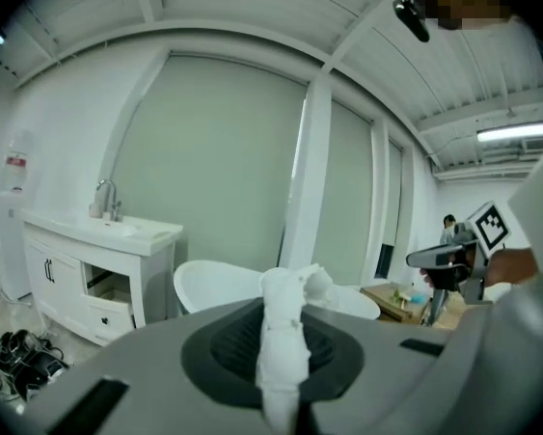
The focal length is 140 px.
Please give distance of the spot at column 299, row 245 from the spot at column 327, row 168. Answer in centimetres. No need to be exact. Say it as you would aloud.
Answer: Eighty-one centimetres.
How far into the scene is the spot at column 299, row 245, counting from the camera in centimetres? No need to be exact. Say it as you would aloud.
Answer: One hundred fourteen centimetres.
how far is it the spot at column 325, row 200 to the spot at column 245, row 189
Answer in centimetres. No need to be exact. Say it as you would aloud.
Answer: Seventy-five centimetres.
From the spot at column 308, row 260, how far is the spot at column 363, row 131 in centimetres? No need to be exact. Say it as you would aloud.
Answer: One hundred seventy-one centimetres.
what depth is the spot at column 327, row 168 at
Answer in centimetres. No need to be exact. Say it as you would aloud.
Answer: One hundred thirty-six centimetres.
